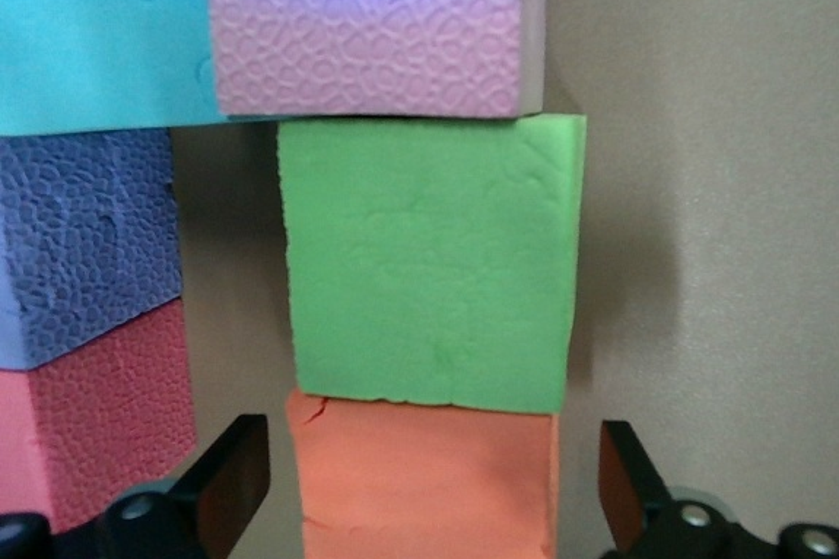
[request] How far apart are the jaw tips and the orange block at column 429, row 492?
[reply] 1.5 inches.
[request] How far is the green block at column 432, row 228 from me, looking through this camera?
[reply] 4.4 inches.
